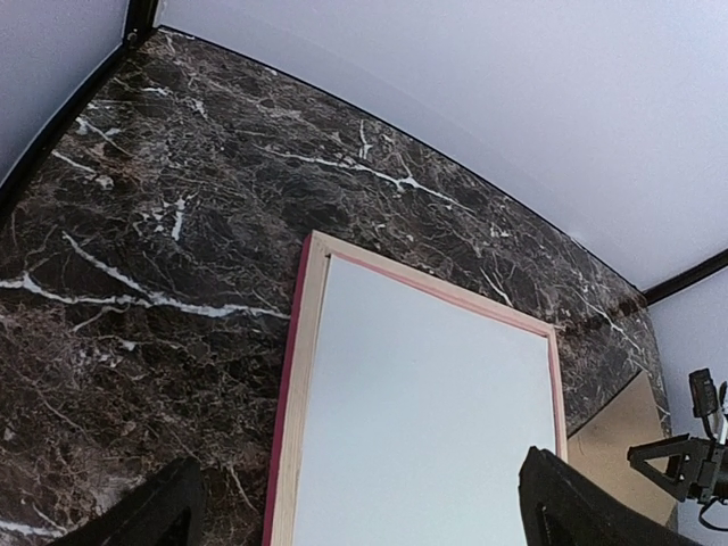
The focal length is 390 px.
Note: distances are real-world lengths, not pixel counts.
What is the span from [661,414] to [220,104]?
0.93 m

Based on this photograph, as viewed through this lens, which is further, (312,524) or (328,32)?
(328,32)

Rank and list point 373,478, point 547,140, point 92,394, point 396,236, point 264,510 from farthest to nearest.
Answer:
1. point 547,140
2. point 396,236
3. point 373,478
4. point 264,510
5. point 92,394

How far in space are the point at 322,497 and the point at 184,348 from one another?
14.1cm

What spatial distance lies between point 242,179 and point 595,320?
577mm

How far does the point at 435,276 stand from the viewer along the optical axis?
0.40 meters

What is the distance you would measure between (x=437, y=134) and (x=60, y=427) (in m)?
0.54

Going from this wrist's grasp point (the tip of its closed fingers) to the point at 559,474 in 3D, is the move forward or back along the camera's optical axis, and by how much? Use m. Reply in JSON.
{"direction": "back", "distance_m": 0.019}

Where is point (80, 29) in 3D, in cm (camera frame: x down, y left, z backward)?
(-24.2, 27.1, -26.5)

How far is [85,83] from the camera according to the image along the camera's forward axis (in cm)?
32.5

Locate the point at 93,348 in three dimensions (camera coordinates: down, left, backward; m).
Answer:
(0.048, 0.170, -0.213)

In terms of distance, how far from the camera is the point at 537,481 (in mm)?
81

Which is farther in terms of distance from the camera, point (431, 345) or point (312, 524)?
point (431, 345)

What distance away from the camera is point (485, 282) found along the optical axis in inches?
17.36

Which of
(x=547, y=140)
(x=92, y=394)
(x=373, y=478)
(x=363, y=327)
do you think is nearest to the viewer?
(x=92, y=394)

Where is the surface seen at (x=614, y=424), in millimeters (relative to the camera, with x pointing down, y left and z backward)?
(231, -400, -476)

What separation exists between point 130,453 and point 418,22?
49.4 cm

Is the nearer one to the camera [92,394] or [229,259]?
[92,394]

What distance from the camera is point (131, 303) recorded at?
239mm

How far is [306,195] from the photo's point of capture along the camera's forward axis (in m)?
0.36

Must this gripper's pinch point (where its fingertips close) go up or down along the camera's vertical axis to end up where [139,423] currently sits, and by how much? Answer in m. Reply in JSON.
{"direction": "down", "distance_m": 0.040}

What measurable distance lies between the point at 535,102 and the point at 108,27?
1.793ft

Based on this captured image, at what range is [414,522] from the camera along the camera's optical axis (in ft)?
0.87

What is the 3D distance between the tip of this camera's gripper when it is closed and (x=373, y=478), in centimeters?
20.5

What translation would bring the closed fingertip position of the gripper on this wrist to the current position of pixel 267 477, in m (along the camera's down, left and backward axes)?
(0.083, 0.061, -0.143)

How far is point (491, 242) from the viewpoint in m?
0.48

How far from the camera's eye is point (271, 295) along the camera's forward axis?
0.30 m
